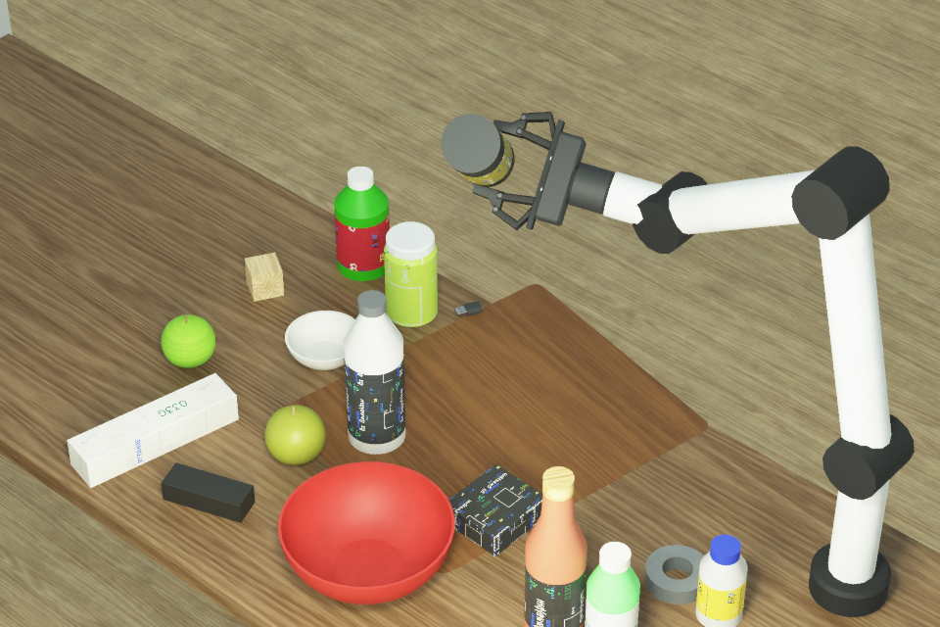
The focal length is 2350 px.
Q1. Estimate the distance from the camera to pixel 185,329. Roughly is fine. Don't use digits.
A1. two hundred sixty-five centimetres

Q2. How far apart, point to point, are the bowl at 318,339 and the block at 208,492? Roughly is fine. Don't use digits.
A2. twenty-nine centimetres

Q3. How much is the distance from the bottle at 477,150 to pixel 880,576? Roughly is fine. Don't use digits.
A3. sixty centimetres

Q4. Checking: how far is the bottle at 477,150 from my camera right now? Roughly is fine. Don't use digits.
A4. two hundred thirty-six centimetres

